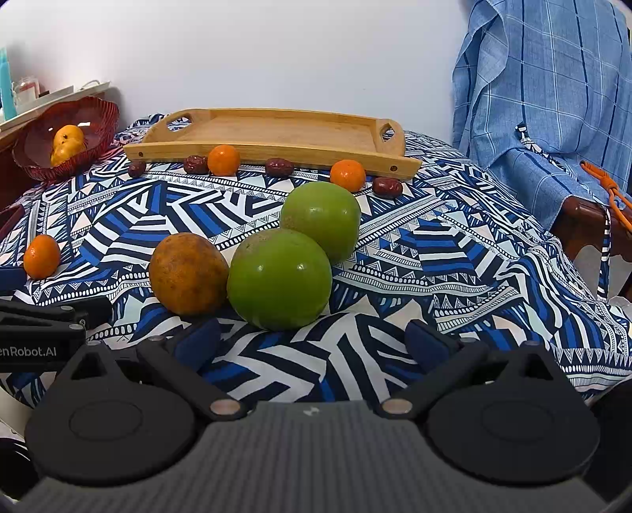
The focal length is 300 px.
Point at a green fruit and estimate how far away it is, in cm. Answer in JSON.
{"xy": [279, 278], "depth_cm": 13.9}
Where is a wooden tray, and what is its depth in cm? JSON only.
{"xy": [356, 136], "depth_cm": 43.7}
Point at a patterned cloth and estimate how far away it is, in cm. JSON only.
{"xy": [455, 255], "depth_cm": 22.8}
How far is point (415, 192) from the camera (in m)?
0.31
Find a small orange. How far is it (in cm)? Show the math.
Location: (347, 173)
Endpoints: (332, 166), (365, 182)
Span in the image = √((365 - 332)² + (182 - 166)²) = 37 px
Physical span ≈ 3.6 cm
Distance from the camera = focal length · physical span / span in the image = 300 · 3.6 / 37 = 29.2 cm
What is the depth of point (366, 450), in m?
0.05
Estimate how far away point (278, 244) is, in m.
0.14
